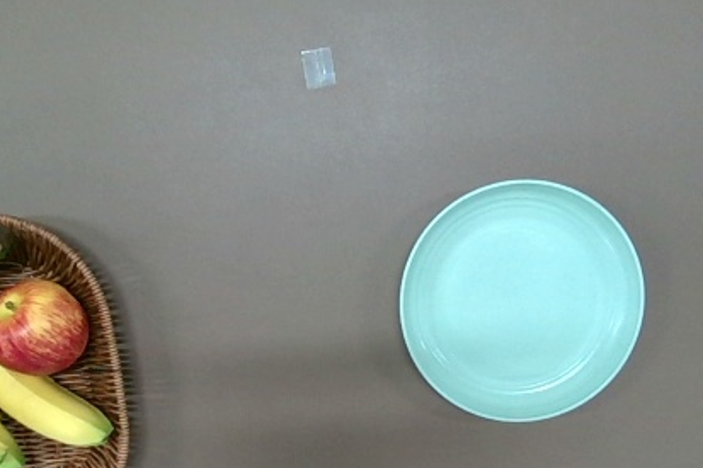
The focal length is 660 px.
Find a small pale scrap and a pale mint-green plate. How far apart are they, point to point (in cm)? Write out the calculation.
Small pale scrap: pixel (317, 58), depth ≈ 52.9 cm
Pale mint-green plate: pixel (521, 279), depth ≈ 54.8 cm
Difference in the image plane ≈ 24.5 cm
Depth difference = 54.8 - 52.9 = 1.9 cm
Total distance = √(difference in the image plane² + depth difference²) = √(24.5² + 1.9²) = 24.6 cm
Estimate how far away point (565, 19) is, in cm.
52.2
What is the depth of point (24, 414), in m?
0.52
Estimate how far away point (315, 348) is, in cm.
56.4
